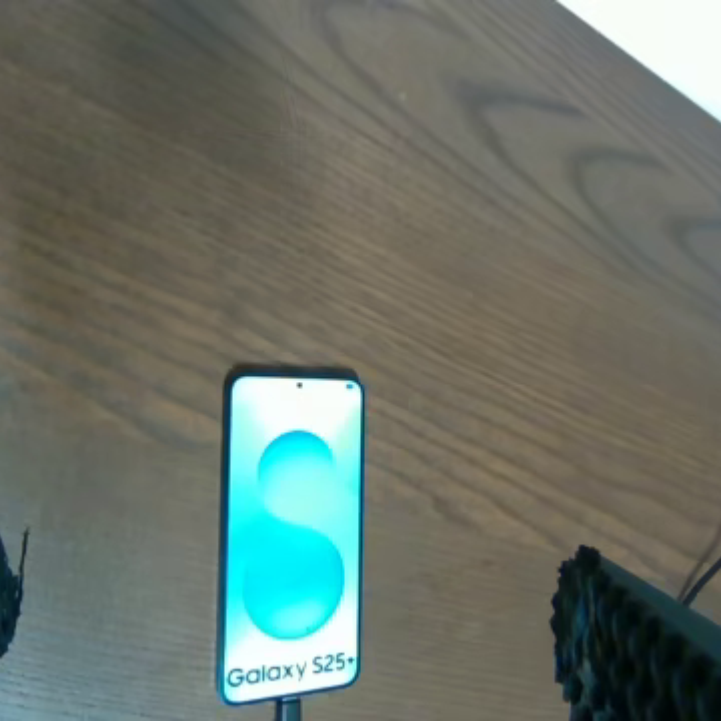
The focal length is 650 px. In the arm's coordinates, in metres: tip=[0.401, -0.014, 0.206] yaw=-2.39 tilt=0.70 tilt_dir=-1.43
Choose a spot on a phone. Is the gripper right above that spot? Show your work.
Phone: pixel (291, 533)
Spot straight below the gripper: (69, 479)
Error right in the picture ≈ 0.104 m
Error up in the picture ≈ -0.028 m
Picture right, in the arm's axes = (cos(yaw), sin(yaw)) = (cos(-2.39), sin(-2.39)) = (-0.731, -0.683)
Picture up, in the arm's axes = (-sin(yaw), cos(yaw)) = (0.683, -0.731)
Move = error right × picture right + error up × picture up = 0.104 × (-0.731, -0.683) + (-0.028) × (0.683, -0.731) = (-0.095, -0.051) m
Goal = tip + move = (0.401, -0.014) + (-0.095, -0.051) = (0.306, -0.065) m
Distance to move = √((-0.095)² + (-0.051)²) = 0.108 m
Lined up (within 0.02 m)? 0.108 ≥ 0.02, so no
